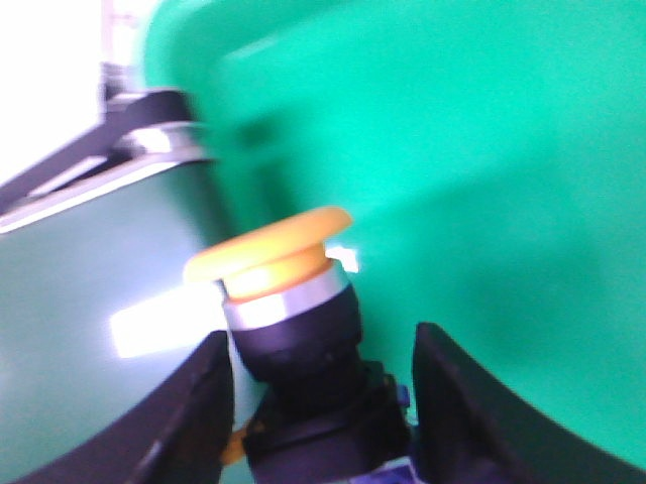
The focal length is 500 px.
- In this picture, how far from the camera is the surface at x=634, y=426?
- Approximately 20.1 cm
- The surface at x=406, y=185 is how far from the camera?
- Approximately 21.9 cm
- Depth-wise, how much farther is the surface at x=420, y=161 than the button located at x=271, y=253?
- Approximately 12.0 cm
